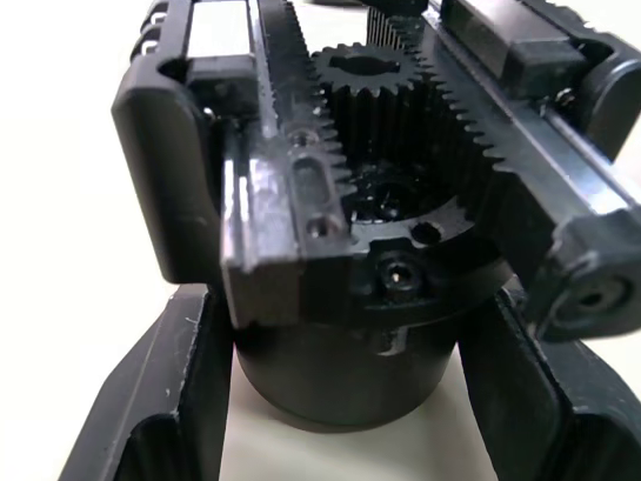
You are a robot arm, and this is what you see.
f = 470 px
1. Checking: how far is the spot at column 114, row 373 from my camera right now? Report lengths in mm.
62mm.
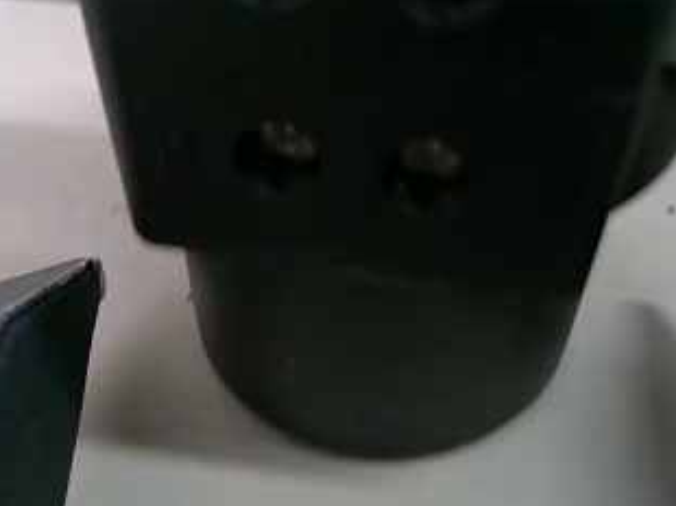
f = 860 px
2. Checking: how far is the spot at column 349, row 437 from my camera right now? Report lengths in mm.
92mm.
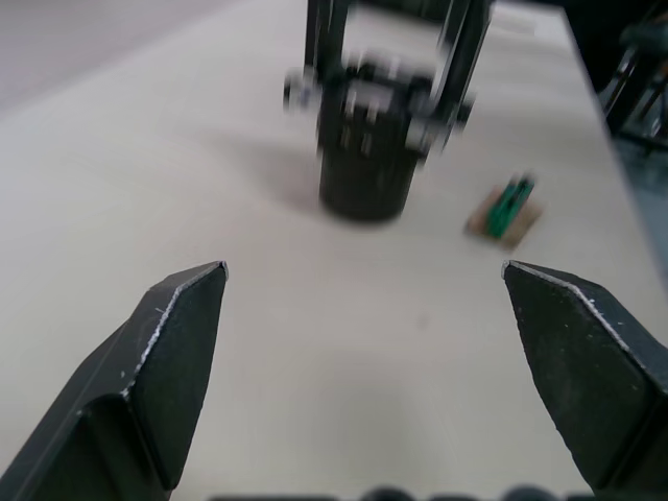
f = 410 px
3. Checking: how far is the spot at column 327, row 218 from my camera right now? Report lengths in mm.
212mm.
